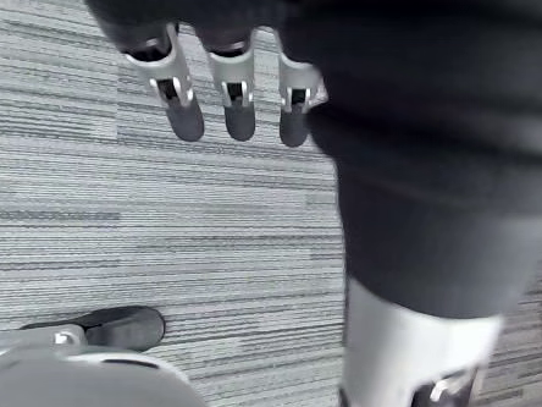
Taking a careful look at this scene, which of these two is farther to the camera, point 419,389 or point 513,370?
point 513,370

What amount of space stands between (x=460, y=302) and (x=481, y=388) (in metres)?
0.930

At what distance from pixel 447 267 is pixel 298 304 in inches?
24.03

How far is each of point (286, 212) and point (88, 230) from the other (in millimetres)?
310

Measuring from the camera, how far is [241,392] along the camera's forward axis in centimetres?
59.9

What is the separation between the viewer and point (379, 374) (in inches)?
2.83

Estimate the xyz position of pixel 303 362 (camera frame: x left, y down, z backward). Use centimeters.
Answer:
(-5.7, 27.4, -63.8)

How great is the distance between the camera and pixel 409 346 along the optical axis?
6.7cm

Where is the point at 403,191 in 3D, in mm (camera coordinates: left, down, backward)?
(-22, -2, -58)

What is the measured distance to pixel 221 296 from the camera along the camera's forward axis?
1.984ft

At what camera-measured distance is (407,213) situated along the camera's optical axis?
60 mm

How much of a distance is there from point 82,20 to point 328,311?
61.8 centimetres

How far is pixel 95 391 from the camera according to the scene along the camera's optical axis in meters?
0.189

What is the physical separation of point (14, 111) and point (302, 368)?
0.589 m

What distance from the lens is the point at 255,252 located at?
631mm

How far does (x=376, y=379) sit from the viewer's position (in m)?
0.073

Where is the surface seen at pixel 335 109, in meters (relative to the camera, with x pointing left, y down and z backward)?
(-0.011, -0.016, -0.062)

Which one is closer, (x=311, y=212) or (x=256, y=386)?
(x=256, y=386)

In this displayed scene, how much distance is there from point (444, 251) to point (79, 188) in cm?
57.9

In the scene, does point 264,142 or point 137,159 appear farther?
point 264,142

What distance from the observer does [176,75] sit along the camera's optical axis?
0.454 ft

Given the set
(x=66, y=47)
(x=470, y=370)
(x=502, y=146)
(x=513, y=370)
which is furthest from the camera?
(x=513, y=370)

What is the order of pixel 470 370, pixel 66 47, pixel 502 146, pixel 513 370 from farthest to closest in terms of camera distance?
pixel 513 370, pixel 66 47, pixel 470 370, pixel 502 146
